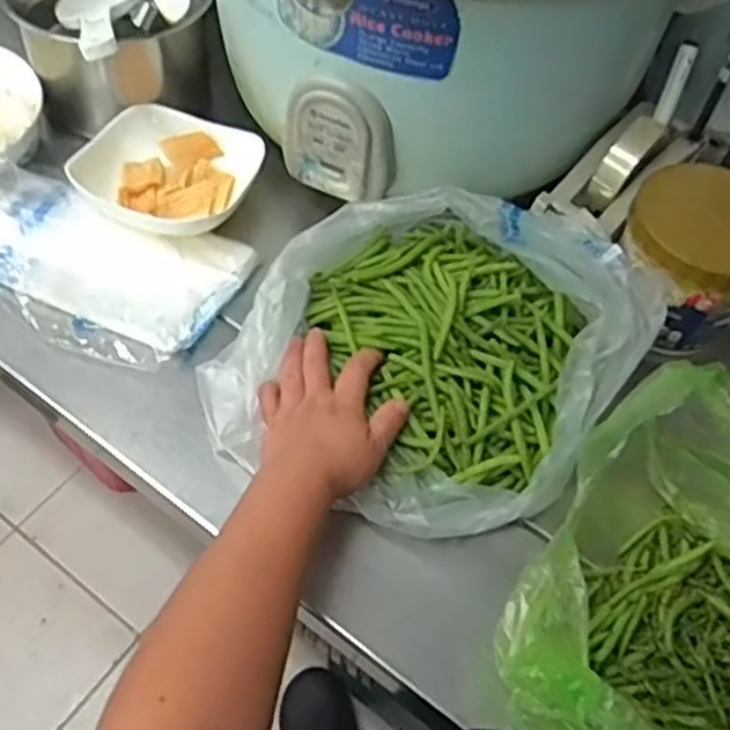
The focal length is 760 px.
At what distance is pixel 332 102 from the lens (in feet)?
1.972

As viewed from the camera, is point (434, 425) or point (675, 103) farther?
point (675, 103)

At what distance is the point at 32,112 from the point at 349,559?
0.501 m

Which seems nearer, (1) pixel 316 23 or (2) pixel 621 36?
(1) pixel 316 23

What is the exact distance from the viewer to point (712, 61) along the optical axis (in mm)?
660

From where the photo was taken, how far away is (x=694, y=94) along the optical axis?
69.6 cm

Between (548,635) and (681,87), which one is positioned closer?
(548,635)

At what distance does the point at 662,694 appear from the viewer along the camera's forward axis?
49.1 centimetres

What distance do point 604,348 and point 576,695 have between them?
0.230 meters

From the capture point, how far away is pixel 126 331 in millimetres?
605

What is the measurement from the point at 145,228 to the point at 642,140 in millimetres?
436

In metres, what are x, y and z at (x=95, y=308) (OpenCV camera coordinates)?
(-0.219, -0.046, 0.612)

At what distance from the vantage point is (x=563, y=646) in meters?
0.471

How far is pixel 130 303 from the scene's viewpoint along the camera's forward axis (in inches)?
24.22

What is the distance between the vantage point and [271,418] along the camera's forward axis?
1.739 ft

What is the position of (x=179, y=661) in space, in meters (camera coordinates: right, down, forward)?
(-0.084, 0.133, 0.343)

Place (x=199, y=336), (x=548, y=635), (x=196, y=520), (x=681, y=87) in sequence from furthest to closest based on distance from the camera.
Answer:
(x=681, y=87), (x=199, y=336), (x=196, y=520), (x=548, y=635)

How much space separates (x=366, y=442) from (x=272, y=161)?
14.35 inches

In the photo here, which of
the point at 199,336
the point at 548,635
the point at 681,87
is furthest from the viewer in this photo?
the point at 681,87

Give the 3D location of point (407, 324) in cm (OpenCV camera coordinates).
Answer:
(3.2, -3.1, 57.0)

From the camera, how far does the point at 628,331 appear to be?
21.34 inches

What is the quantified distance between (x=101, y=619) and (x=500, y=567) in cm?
93.6

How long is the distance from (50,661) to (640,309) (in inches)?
44.50
